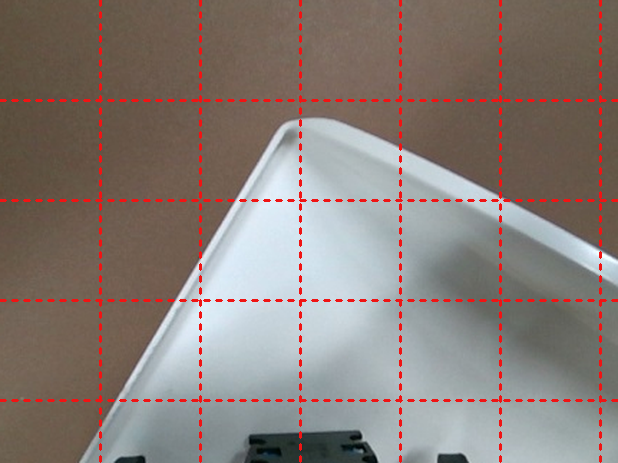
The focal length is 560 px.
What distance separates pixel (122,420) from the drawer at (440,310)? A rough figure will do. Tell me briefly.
It's about 91 millimetres.
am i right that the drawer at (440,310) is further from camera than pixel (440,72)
No.
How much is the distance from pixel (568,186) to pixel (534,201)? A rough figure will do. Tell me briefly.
Just about 23 millimetres.
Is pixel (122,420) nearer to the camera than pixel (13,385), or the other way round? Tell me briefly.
Pixel (122,420), I think.
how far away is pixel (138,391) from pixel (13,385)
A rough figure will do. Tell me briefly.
My estimate is 180 millimetres.
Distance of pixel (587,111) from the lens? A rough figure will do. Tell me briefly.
Estimated at 315 millimetres.
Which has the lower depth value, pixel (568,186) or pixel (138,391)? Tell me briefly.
I'd say pixel (138,391).
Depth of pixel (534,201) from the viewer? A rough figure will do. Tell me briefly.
I'd say 314 millimetres.
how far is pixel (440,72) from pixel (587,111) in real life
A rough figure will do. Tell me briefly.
My estimate is 90 millimetres.
